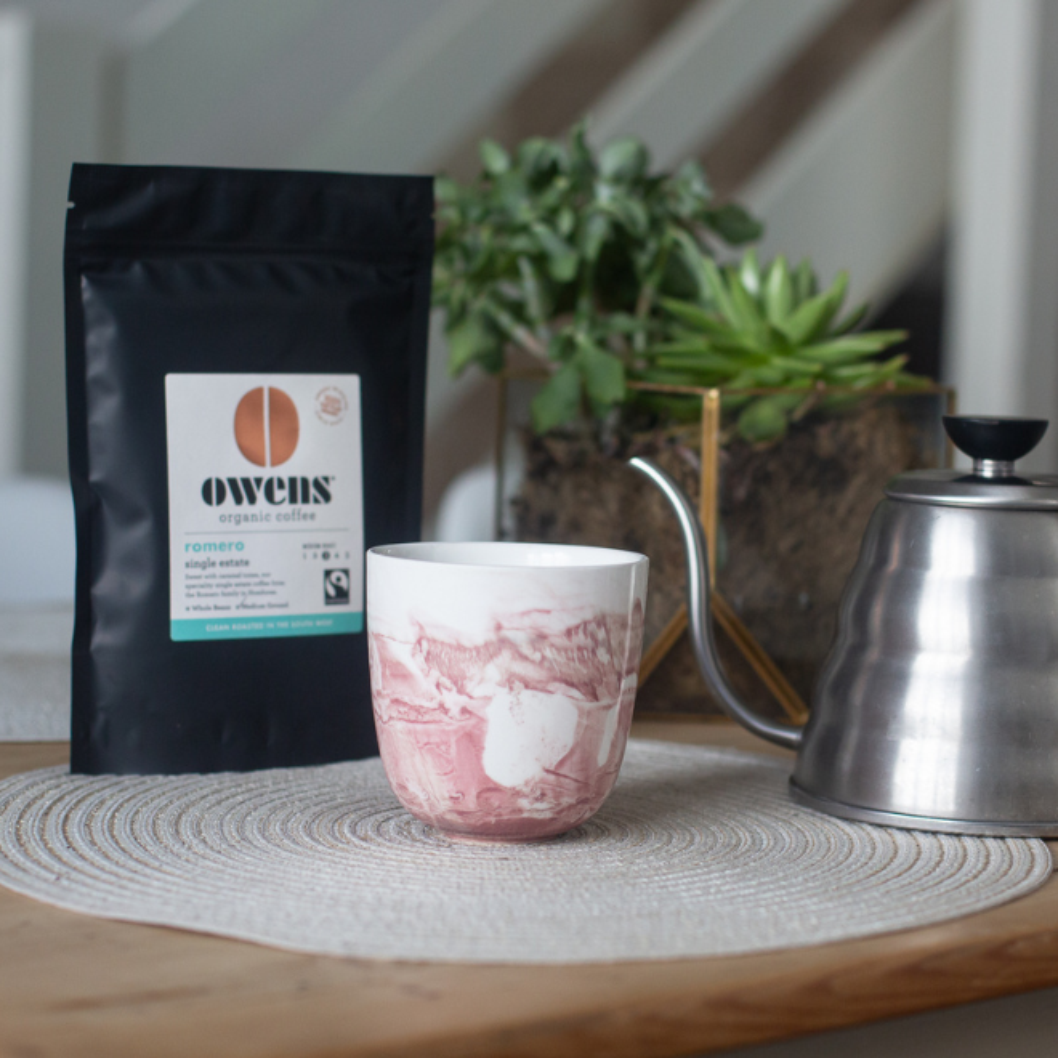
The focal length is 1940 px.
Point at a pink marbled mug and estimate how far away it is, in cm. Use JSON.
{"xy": [502, 682], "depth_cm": 64.5}
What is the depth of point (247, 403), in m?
0.741
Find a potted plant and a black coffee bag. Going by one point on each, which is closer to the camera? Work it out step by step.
Potted plant: pixel (651, 371), depth ≈ 87.2 cm
Black coffee bag: pixel (239, 454), depth ≈ 73.7 cm
Compare the depths: 73.7 < 87.2
Answer: black coffee bag
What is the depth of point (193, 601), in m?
0.734
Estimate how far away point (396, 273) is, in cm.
77.4
